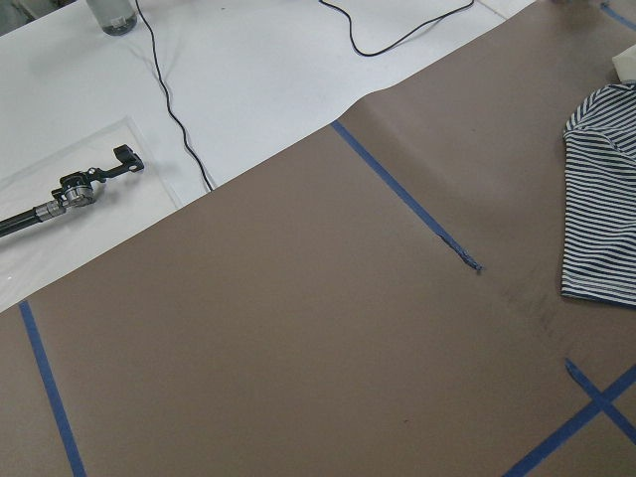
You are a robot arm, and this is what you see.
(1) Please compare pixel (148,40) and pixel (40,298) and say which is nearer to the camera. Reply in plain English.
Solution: Comparing how far pixel (148,40) and pixel (40,298) are from the camera, the nearer is pixel (40,298).
